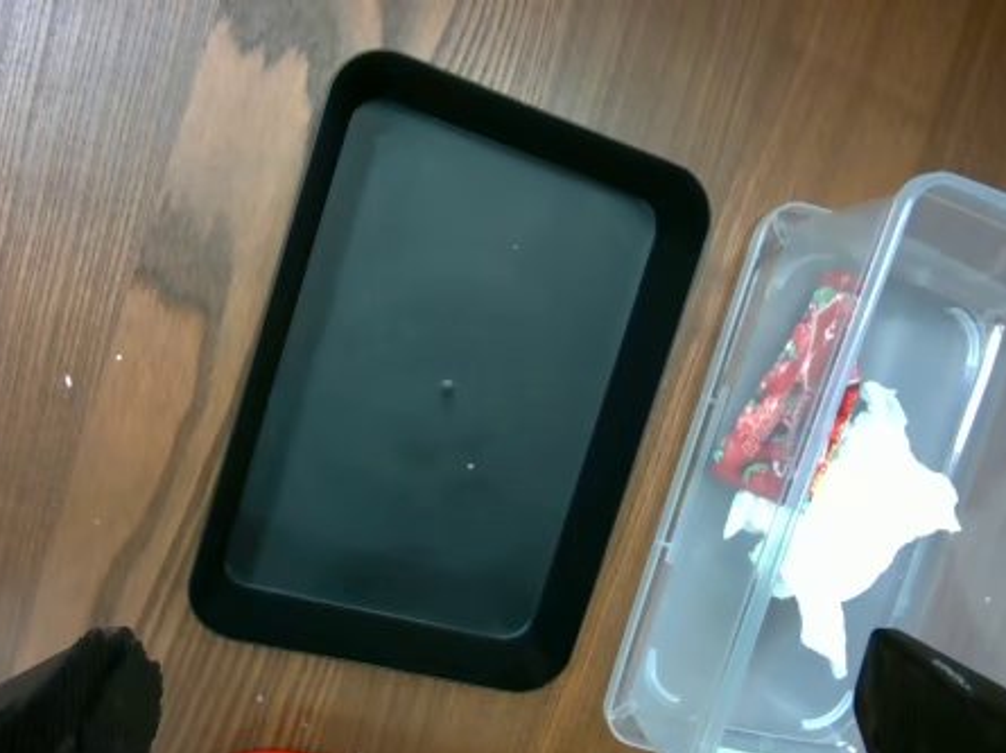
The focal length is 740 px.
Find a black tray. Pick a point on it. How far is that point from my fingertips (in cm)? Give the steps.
Where the fingertips would meet: at (503, 668), depth: about 9.5 cm
Black tray: at (439, 362), depth: about 37.2 cm
Forward = object depth - fingertip depth = 37.2 - 9.5 = 27.7 cm
Right of the fingertips: about -3.5 cm
Down from the fingertips: about -5.7 cm
Straight-line distance = sqrt(forward^2 + right^2 + down^2) = sqrt(27.7^2 + (-3.5)^2 + (-5.7)^2) = 28.5 cm
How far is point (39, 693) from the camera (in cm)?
7.4
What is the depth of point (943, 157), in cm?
42.6
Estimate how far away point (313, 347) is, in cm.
35.6
